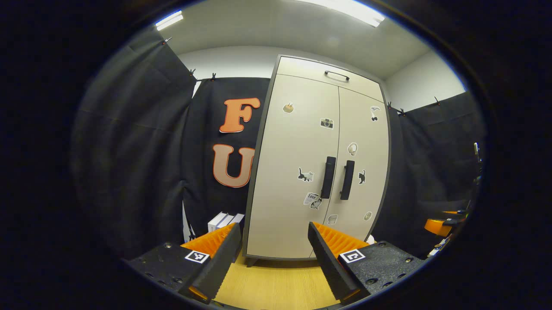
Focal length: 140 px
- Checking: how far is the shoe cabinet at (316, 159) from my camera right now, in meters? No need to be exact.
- 0.44 meters
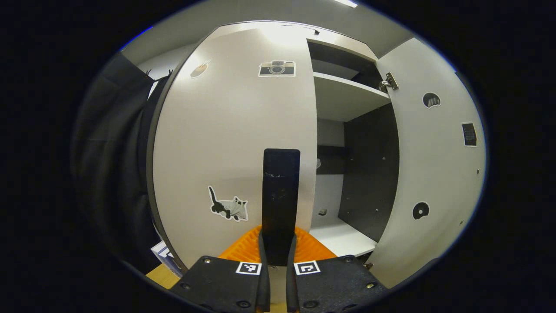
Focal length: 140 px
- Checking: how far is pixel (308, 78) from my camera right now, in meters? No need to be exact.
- 0.18 meters
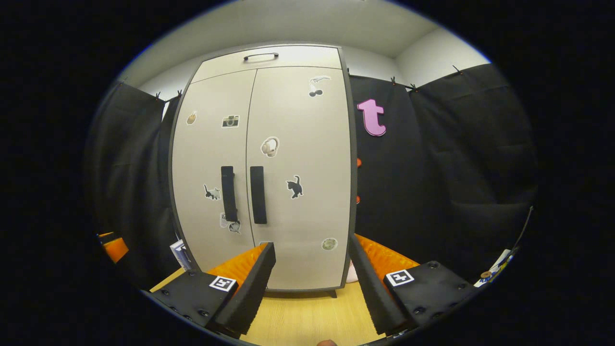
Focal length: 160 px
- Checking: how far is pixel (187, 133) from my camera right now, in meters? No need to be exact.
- 0.34 meters
